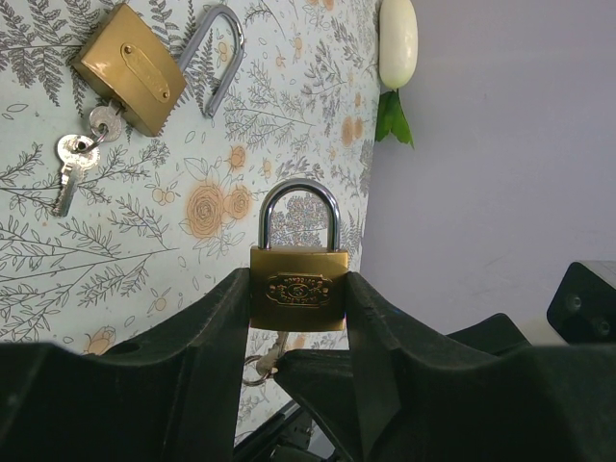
Would a line sliding down from the top of the photo reach the silver shackle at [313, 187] before the key at [103, 115]?
Answer:
no
Lowering the maximum range of a depth filter until one of the key at [103, 115] or the brass padlock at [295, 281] is dropped, which goes first?
Answer:
the key
Using a depth slice that isolates whichever of the key at [103, 115] and the brass padlock is nearer, would the slice exclude the brass padlock?
Answer:
no
If you listed the objects in the order a Hebrew reader scans a line, which comes last, the key at [103, 115] or the brass padlock?
Answer:
the key
